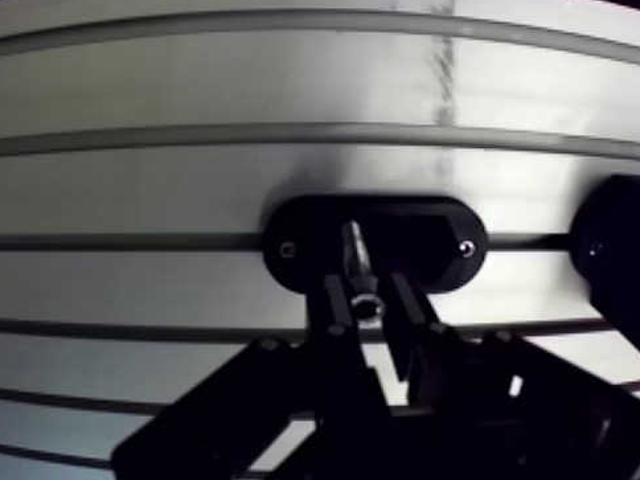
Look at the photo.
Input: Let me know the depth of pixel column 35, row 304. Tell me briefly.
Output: Looks like 23.7 cm.
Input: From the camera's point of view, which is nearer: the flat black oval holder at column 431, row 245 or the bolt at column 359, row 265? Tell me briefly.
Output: The bolt is nearer.
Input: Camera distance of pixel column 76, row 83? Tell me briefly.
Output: It's 20.2 cm away.
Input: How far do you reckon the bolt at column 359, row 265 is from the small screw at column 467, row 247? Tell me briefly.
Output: Close to 6.7 cm.
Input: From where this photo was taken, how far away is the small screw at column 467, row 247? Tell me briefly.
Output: The small screw at column 467, row 247 sits about 22.8 cm away.
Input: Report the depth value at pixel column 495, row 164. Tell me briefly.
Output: Pixel column 495, row 164 sits about 22.7 cm away.
